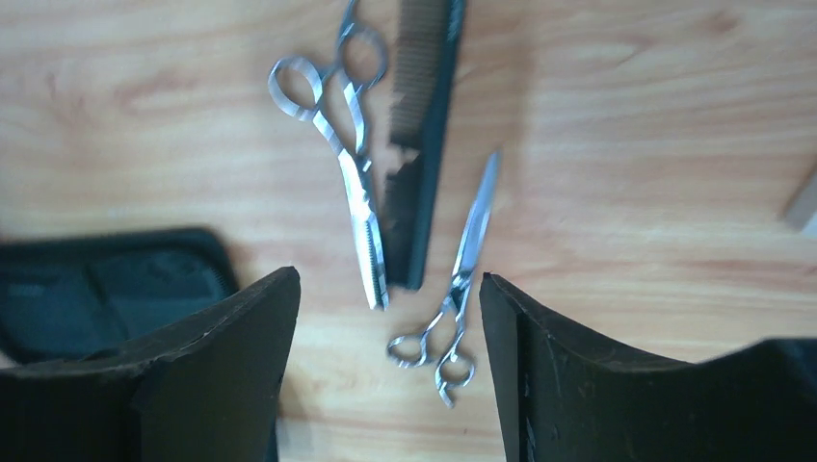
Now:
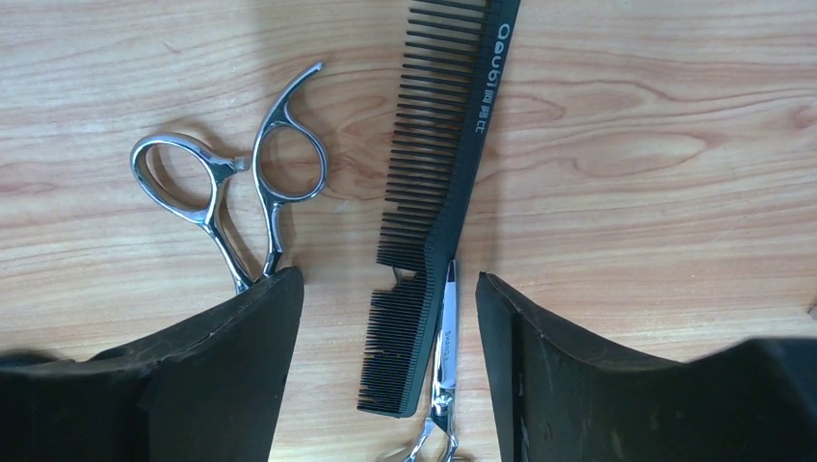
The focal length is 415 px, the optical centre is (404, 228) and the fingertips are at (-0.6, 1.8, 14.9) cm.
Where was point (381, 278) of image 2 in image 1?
[392, 163]
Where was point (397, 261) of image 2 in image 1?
[404, 142]
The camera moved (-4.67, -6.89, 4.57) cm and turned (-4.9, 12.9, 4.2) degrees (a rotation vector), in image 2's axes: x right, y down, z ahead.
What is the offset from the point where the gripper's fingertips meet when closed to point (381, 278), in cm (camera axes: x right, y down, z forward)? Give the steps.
Match in image 1: (392, 163)
Lens distortion: small
With the camera's turn undone = (392, 163) rotated by (4.9, -12.9, -4.2) degrees = (289, 128)
Parallax in y = 128 - 278 = -150 px
Pixels from centre = 128 - 228 = -100 px
Depth = (focal length * move down - pixels from centre * move ahead) / parallax = (415 * (-6.89) - (-100) * 4.57) / (-150) = (-2859.35 - (-457)) / (-150) = -2402.35 / (-150) = 16.0 cm
Right of the camera = (x - centre x) * depth / focal length = (381 - 404) * 16.0 / 415 = -0.9 cm
Down from the camera = (y - centre y) * depth / focal length = (278 - 228) * 16.0 / 415 = 1.9 cm
Offset = (right, down, depth) - fingertips = (-0.9, 1.9, 16.0) - (-0.6, 1.8, 14.9) = (-0.3, 0.1, 1.1) cm
Would closing now pinch that exact spot? maybe
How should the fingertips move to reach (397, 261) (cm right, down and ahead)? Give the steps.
Match in image 1: (404, 142)
Lens distortion: small
With the camera's turn undone = (404, 142) rotated by (4.9, -12.9, -4.2) degrees = (300, 105)
Parallax in y = 105 - 261 = -156 px
Pixels from centre = 105 - 228 = -123 px
Depth = (focal length * move down - pixels from centre * move ahead) / parallax = (415 * (-6.89) - (-123) * 4.57) / (-156) = (-2859.35 - (-562.11)) / (-156) = -2297.24 / (-156) = 14.7 cm
Right of the camera = (x - centre x) * depth / focal length = (397 - 404) * 14.7 / 415 = -0.2 cm
Down from the camera = (y - centre y) * depth / focal length = (261 - 228) * 14.7 / 415 = 1.2 cm
Offset = (right, down, depth) - fingertips = (-0.2, 1.2, 14.7) - (-0.6, 1.8, 14.9) = (0.4, -0.6, -0.2) cm
Would closing now pinch that exact spot? yes
